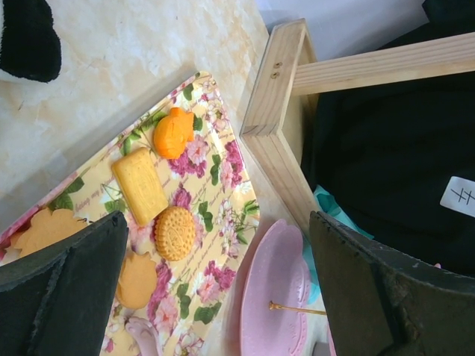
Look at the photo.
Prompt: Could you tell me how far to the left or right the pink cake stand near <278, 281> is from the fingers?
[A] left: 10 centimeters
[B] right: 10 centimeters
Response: B

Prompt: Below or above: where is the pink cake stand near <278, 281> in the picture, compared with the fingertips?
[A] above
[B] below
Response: B

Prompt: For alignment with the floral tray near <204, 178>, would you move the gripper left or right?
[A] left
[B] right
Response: A

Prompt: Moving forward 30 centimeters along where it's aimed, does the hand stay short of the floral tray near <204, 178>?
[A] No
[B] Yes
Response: A

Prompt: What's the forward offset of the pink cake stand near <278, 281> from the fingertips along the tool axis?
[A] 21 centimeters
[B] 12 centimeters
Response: B

